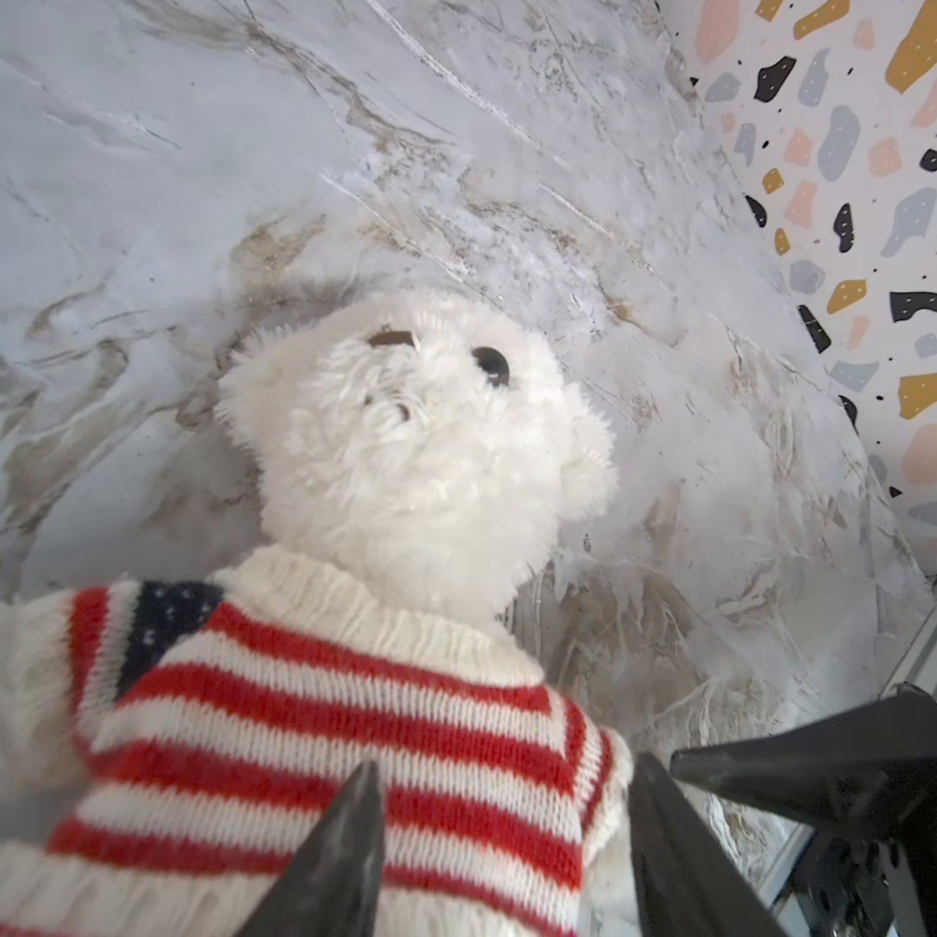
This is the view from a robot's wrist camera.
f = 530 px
> Suppose you stand behind the camera facing the same way. Which shoulder, left or right, is the red-and-white striped sweater @ (242, 681) closer to?
Left.
> Does the part of the red-and-white striped sweater @ (242, 681) lie within pixel columns 0 to width / 2?
Yes.
